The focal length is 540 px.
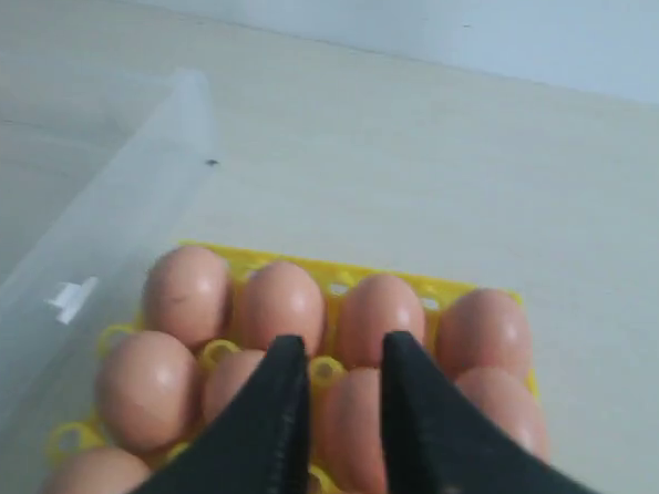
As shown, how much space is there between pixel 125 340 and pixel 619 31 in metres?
0.458

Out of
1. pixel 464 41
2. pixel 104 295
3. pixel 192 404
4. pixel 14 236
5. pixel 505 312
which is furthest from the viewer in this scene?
pixel 464 41

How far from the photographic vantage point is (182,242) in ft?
1.153

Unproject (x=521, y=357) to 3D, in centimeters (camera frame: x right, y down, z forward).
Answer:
(8.0, 4.6, 23.2)

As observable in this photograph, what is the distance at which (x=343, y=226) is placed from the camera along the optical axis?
372mm

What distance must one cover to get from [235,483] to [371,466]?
144mm

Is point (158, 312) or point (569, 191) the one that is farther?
point (569, 191)

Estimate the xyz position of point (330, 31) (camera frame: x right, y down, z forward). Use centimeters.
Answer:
(0.1, -21.2, 53.0)

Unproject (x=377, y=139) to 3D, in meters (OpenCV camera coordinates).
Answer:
(0.039, -0.088, 0.442)

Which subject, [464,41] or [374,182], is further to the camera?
[464,41]

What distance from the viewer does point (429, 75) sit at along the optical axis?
0.514 metres

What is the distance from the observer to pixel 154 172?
0.341m

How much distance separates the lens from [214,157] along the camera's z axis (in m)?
0.413

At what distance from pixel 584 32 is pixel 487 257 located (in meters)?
0.246

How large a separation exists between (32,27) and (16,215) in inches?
10.65

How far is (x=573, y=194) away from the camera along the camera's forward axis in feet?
1.340

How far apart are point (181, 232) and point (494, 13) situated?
13.07 inches

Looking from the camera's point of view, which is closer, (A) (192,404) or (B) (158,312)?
(A) (192,404)

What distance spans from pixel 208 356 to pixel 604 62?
43.6cm

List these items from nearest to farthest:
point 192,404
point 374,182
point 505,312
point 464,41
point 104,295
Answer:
1. point 192,404
2. point 505,312
3. point 104,295
4. point 374,182
5. point 464,41

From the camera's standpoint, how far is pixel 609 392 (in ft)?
0.991

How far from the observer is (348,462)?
0.202 m

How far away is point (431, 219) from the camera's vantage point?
381 millimetres
